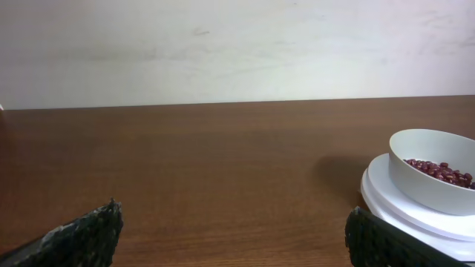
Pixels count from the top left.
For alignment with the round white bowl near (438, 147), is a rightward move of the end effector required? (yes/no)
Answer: yes
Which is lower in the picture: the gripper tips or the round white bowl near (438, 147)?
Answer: The gripper tips are lower in the picture.
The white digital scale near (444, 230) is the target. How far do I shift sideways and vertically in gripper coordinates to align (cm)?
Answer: In the gripper's frame, pointing the fingers straight at the white digital scale near (444, 230) calls for a shift of 21.2 cm right and 12.4 cm down.
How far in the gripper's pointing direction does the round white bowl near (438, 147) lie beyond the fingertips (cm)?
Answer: Along where the gripper points, the separation between its tips and the round white bowl near (438, 147) is 20.7 cm.
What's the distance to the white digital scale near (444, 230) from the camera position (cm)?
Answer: From where the picture was taken, the white digital scale near (444, 230) is about 24.5 cm away.
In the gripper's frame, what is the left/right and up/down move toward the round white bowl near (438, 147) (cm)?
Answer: The in-plane displacement from the gripper axis to the round white bowl near (438, 147) amounts to 26.7 cm right and 8.3 cm down.
